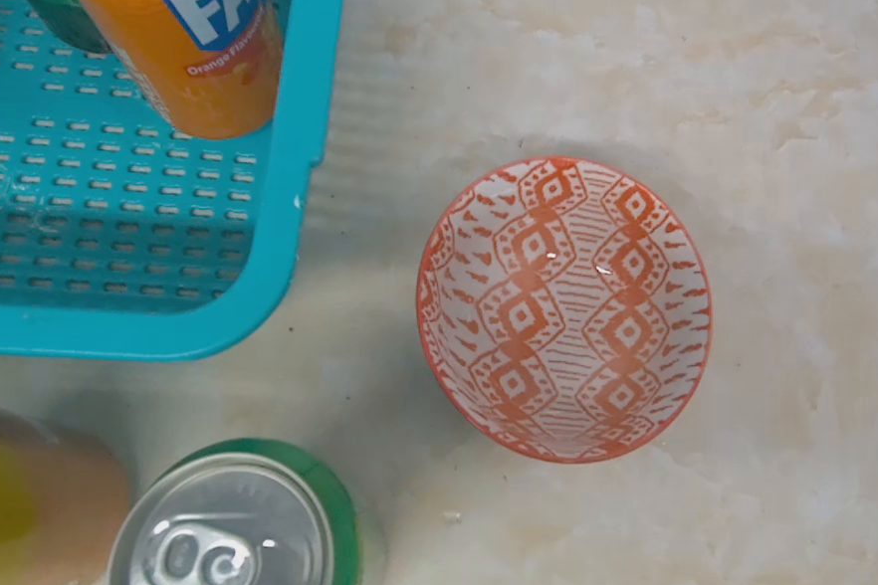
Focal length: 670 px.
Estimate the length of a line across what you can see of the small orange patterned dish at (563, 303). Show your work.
Real size: about 11.6 cm
Opposite edges: (416, 299), (712, 321)
Size in pixels = sqrt((712 - 416)^2 + (321 - 299)^2) = 297 px
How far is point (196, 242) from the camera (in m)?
0.298
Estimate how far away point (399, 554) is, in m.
0.278
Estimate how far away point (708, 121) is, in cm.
35.1
